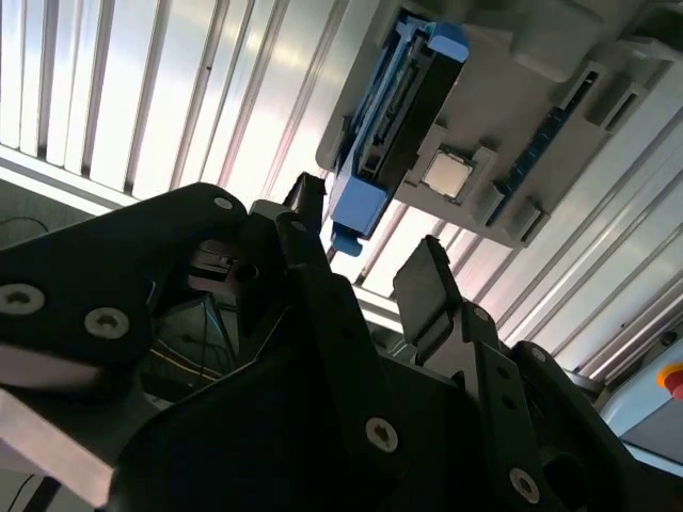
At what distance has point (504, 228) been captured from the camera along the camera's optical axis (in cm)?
38.7

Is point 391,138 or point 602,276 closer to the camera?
point 391,138

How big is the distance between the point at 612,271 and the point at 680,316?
0.10m

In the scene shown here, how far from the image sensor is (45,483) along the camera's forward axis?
1.00m

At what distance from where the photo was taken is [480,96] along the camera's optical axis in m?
0.33

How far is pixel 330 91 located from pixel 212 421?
31.9cm

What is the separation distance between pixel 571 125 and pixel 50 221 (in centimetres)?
156.5

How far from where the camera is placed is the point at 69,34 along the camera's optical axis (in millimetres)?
327

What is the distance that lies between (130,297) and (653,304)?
51.3cm

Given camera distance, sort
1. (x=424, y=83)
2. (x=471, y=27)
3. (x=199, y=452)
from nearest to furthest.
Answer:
(x=199, y=452) → (x=424, y=83) → (x=471, y=27)

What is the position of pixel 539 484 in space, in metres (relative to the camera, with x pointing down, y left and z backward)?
(0.039, -0.033, -0.070)

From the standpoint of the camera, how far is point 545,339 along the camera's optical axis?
46.5 cm

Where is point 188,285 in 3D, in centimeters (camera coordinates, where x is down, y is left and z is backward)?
(0.7, 3.5, -9.9)

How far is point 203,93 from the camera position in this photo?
347mm

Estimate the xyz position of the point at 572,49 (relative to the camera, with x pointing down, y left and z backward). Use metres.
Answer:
(-0.091, -0.103, -0.186)

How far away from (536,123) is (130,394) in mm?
355

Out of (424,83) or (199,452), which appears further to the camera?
(424,83)

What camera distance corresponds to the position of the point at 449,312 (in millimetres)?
123

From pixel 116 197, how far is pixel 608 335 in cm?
52.8

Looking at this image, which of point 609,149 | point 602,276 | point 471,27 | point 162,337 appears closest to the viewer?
point 471,27

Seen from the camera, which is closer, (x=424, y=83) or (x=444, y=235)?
(x=424, y=83)

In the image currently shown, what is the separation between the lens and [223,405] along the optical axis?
6.5cm

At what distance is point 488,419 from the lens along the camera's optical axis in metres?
0.08
